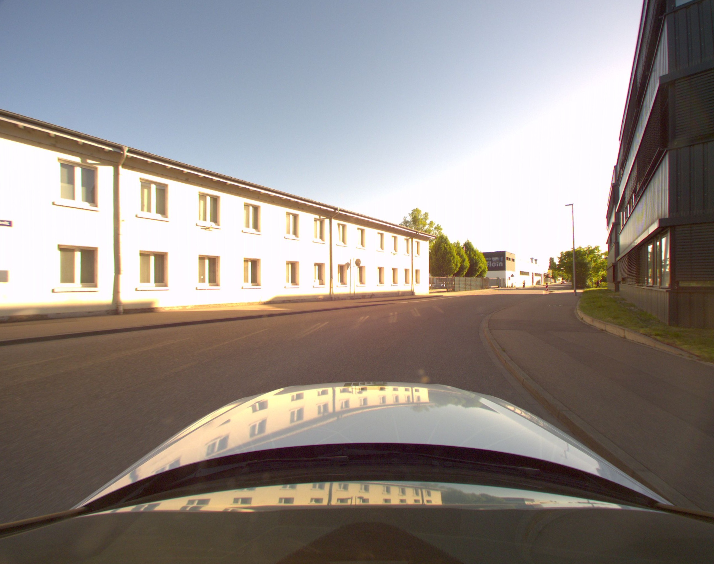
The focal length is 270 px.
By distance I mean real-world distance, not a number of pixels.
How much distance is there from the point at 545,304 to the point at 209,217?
62.8ft

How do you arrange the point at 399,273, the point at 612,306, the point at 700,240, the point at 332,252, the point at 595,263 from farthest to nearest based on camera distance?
the point at 595,263 → the point at 399,273 → the point at 332,252 → the point at 612,306 → the point at 700,240

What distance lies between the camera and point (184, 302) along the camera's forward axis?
1234 centimetres

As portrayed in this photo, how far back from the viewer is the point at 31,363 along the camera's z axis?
4.73 metres

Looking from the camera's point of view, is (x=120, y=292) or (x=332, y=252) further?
(x=332, y=252)

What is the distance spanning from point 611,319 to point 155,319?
14749 millimetres

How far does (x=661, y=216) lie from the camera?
6.84 m

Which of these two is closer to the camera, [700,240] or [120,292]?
[700,240]

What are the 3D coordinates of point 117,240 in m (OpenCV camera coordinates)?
(-9.70, -1.57, 10.60)

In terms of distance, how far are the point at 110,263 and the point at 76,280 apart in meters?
1.15

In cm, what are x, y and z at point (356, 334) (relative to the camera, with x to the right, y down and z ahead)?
(-15, 155, 784)

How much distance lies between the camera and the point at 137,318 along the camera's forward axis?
9674mm

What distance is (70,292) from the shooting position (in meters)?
9.61

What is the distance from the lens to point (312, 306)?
14418 mm

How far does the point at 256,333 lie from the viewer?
25.6 ft

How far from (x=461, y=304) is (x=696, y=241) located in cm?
1147

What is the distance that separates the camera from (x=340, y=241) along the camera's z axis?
2033 centimetres

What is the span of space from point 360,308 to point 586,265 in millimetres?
55921

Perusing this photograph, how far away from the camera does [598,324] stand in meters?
8.11

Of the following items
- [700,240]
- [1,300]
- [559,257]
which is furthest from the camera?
[559,257]

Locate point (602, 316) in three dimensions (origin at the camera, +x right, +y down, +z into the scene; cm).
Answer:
(768, 115, 854)

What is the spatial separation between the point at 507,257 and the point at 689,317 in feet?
199

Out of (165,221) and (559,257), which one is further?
(559,257)
